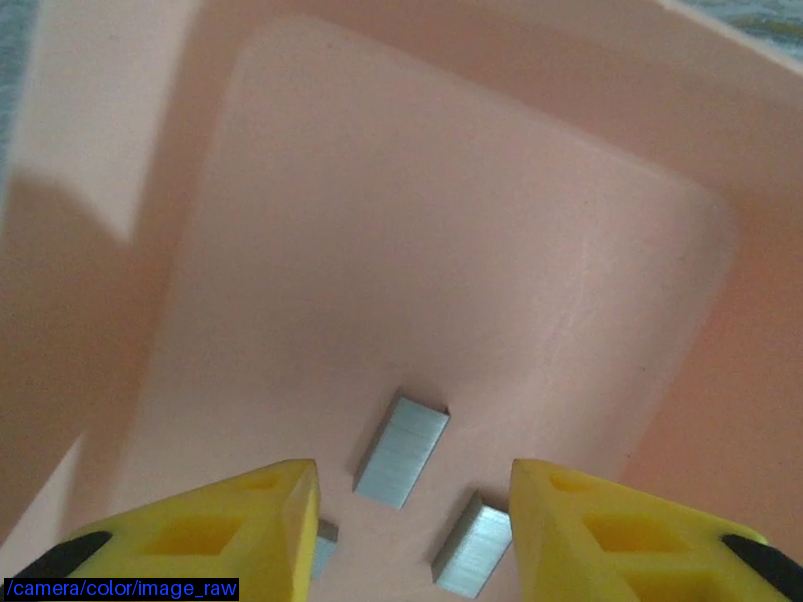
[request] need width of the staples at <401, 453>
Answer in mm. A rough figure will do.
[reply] 13
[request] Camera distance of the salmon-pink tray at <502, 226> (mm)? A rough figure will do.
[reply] 107
